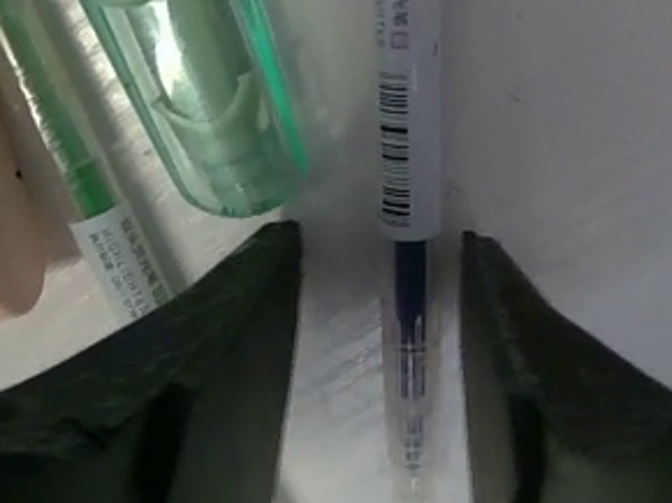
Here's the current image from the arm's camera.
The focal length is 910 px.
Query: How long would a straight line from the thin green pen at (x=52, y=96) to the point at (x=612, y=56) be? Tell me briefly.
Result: Roughly 3 inches in a straight line.
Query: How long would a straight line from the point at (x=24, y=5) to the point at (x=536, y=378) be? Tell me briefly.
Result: Roughly 4 inches in a straight line.
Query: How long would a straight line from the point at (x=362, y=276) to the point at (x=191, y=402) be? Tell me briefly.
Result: Roughly 3 inches in a straight line.
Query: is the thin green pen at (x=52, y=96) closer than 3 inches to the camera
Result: no
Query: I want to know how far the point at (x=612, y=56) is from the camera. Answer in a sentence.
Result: It's roughly 5 inches from the lens.
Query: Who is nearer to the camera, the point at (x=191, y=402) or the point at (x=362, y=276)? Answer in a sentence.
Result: The point at (x=191, y=402) is closest.
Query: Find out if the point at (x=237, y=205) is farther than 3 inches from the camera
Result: yes
